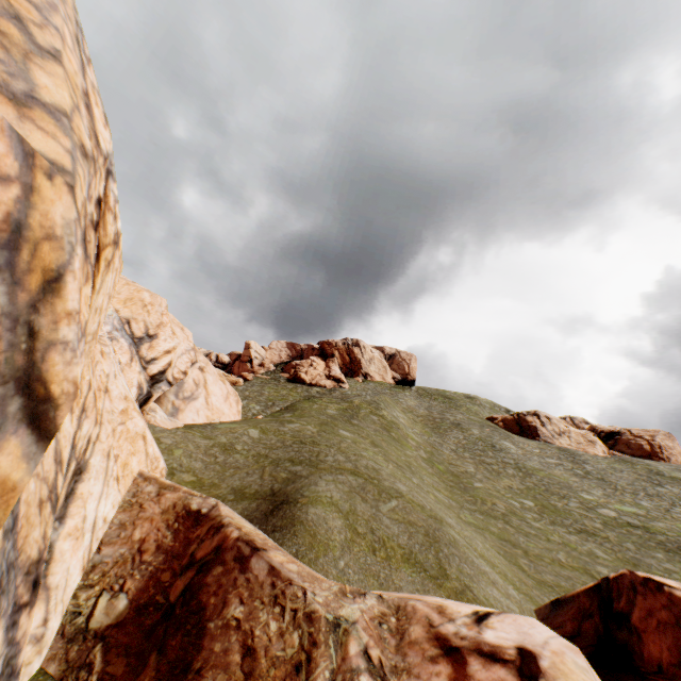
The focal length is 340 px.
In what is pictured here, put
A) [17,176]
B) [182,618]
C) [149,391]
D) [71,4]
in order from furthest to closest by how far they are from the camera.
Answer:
[149,391], [182,618], [71,4], [17,176]

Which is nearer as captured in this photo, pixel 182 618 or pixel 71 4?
pixel 71 4

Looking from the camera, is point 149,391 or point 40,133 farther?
point 149,391

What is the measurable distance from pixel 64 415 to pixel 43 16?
5.45 metres

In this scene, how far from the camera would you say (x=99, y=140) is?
5730mm

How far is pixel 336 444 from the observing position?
20422 mm

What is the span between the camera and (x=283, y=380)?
69562 mm

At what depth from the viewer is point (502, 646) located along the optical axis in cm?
595

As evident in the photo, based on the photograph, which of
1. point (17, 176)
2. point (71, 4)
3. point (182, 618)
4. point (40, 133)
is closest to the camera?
point (17, 176)

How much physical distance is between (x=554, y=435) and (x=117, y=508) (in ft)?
198

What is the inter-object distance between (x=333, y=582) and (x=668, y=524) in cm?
2923

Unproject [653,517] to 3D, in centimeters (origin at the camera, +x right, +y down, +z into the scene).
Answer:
(2289, 1294, 2488)

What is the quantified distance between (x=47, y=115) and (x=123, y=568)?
964 centimetres

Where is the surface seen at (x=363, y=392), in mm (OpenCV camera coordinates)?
(4430, 9994, 65938)

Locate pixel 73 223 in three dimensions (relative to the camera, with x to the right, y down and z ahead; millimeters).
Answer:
(-3394, -1484, 4336)

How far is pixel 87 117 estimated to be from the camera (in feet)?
17.6

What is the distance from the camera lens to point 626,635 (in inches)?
329

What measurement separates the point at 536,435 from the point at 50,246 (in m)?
61.6

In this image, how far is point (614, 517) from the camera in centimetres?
2411

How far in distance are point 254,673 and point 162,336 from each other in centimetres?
1655

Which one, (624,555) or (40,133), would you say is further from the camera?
(624,555)

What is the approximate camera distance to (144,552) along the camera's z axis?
352 inches

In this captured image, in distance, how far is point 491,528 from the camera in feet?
60.8
